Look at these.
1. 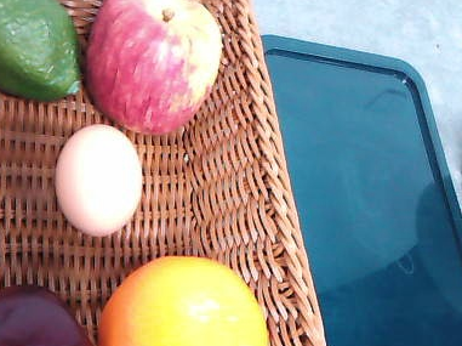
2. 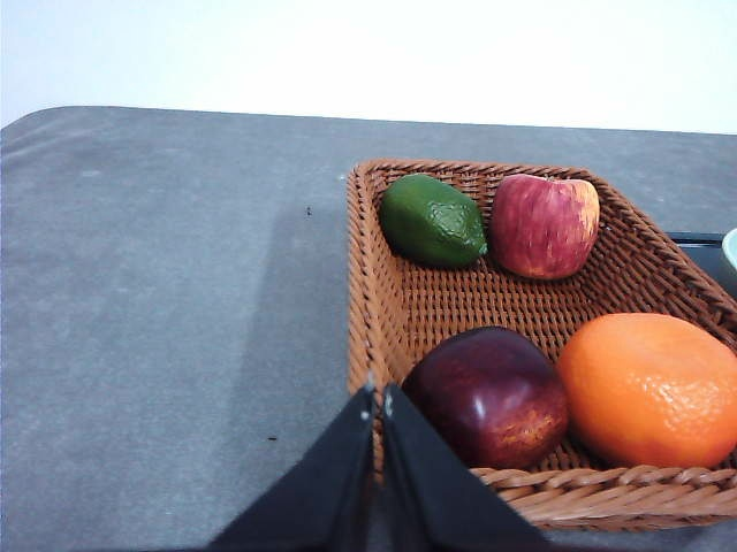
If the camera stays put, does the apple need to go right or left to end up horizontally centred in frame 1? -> right
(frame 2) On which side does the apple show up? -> right
